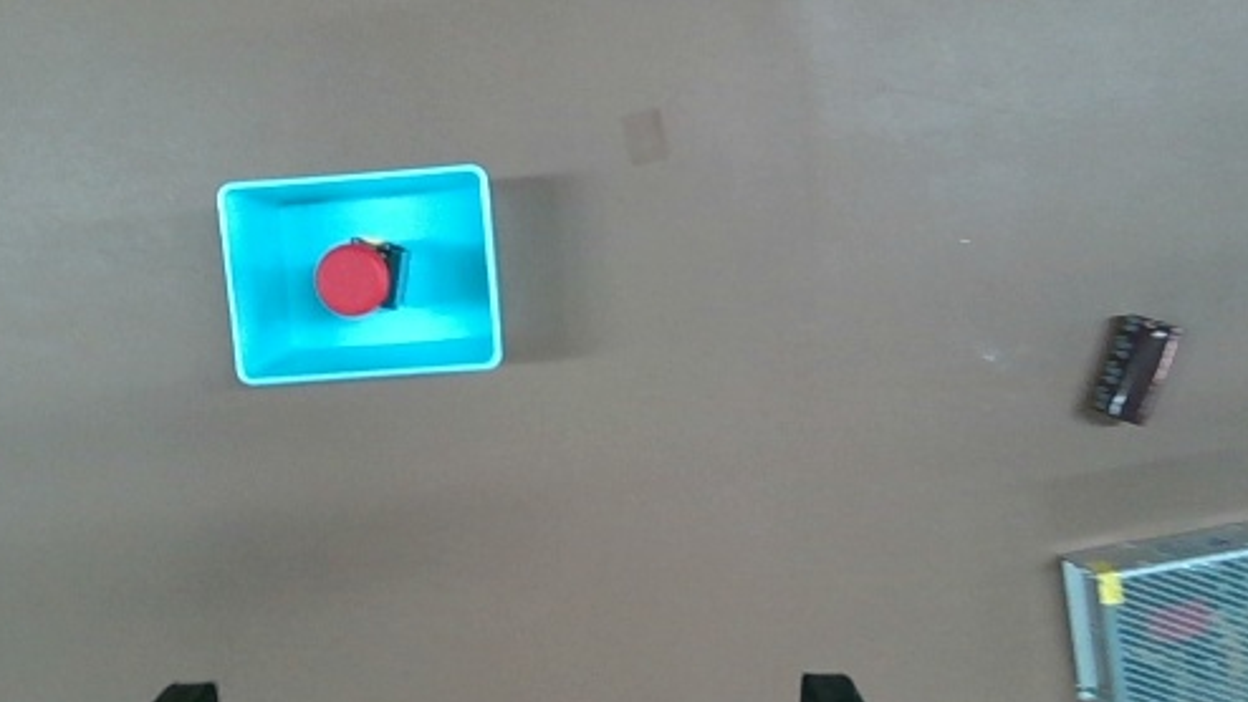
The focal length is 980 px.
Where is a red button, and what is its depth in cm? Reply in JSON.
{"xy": [354, 276], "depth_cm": 46.4}
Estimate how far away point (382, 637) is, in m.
0.61
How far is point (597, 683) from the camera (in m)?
0.61
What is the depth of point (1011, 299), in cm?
58.2
